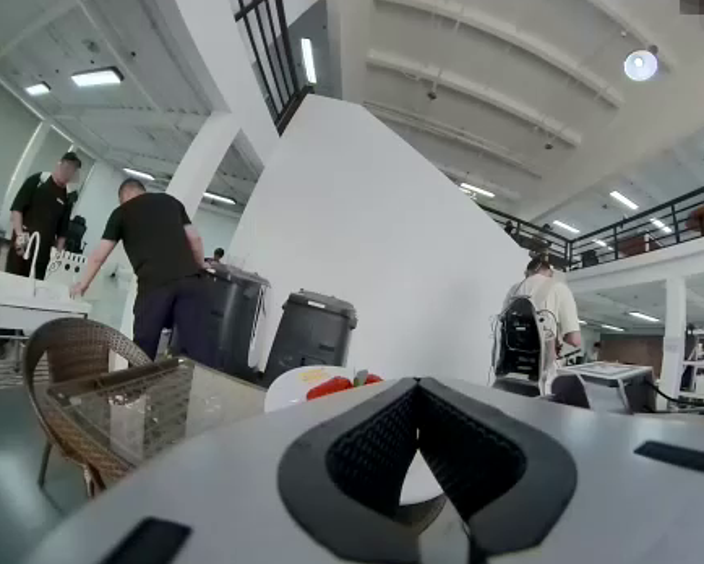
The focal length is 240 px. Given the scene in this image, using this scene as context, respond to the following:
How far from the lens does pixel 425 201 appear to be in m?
2.570

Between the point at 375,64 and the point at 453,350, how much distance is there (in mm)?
5415

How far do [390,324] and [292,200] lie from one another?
65.77 inches

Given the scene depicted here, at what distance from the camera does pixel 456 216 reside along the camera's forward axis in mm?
2546

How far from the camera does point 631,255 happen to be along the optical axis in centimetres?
249.1

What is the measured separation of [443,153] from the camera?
5646 millimetres

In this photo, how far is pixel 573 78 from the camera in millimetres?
2419

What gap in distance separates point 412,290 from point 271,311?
141.6 cm

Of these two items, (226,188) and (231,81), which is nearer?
(231,81)

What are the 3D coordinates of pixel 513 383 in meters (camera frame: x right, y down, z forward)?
(0.750, 0.516, 0.977)

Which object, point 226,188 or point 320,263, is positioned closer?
point 320,263

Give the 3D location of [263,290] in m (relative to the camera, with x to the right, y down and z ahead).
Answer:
(-0.757, 0.080, 2.133)

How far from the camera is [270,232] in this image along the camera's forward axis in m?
2.560

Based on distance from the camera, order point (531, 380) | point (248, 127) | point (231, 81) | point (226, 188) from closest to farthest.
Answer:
point (531, 380), point (231, 81), point (248, 127), point (226, 188)

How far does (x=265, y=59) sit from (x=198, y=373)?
283.9 cm

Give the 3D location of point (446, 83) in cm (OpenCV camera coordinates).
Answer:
(167.7, -396.7, 370.2)

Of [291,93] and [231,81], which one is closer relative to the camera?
[231,81]

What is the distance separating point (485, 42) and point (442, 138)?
254.7cm

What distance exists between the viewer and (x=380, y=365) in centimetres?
237.4

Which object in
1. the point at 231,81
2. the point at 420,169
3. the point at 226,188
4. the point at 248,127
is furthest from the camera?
the point at 226,188

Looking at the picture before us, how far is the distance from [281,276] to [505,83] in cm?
535.7

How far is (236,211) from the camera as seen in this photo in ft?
15.421

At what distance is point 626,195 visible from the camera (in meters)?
3.386
